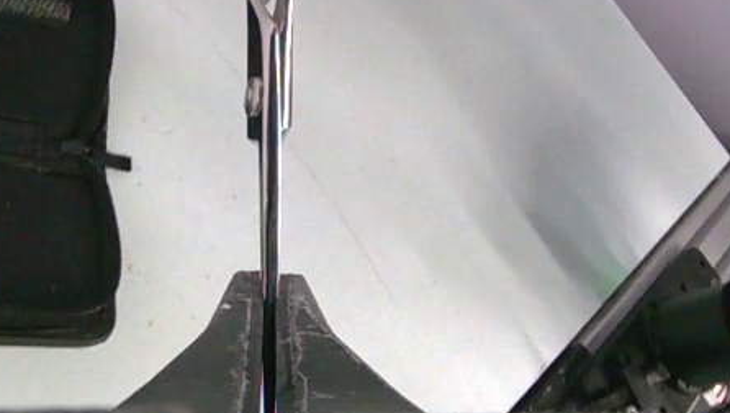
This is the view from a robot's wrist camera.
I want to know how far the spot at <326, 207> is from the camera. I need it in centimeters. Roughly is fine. 42 centimeters
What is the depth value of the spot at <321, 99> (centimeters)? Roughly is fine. 45 centimeters
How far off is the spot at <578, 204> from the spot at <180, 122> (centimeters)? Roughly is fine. 31 centimeters
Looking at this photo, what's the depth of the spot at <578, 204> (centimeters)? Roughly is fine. 55 centimeters
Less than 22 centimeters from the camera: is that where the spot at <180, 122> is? no
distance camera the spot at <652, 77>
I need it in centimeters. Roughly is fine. 68 centimeters
